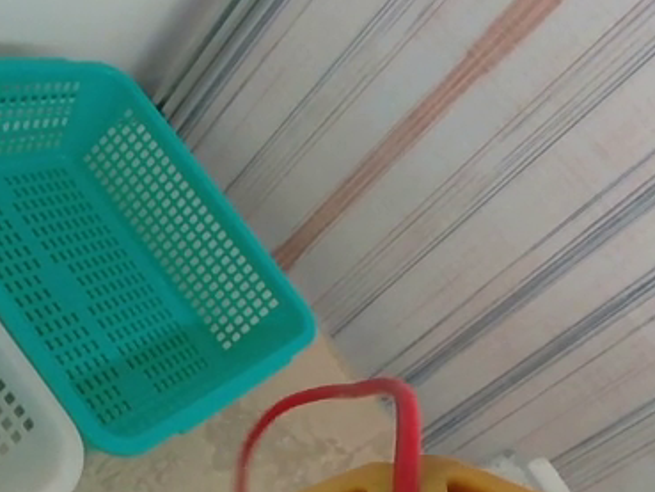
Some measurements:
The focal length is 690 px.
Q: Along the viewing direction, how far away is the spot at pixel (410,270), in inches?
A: 33in
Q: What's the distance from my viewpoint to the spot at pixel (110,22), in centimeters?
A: 84cm
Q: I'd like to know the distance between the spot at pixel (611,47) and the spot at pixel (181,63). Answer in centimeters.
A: 54cm
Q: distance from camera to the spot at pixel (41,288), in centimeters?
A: 63cm
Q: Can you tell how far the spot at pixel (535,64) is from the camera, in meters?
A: 0.71m
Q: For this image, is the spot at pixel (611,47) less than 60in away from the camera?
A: yes
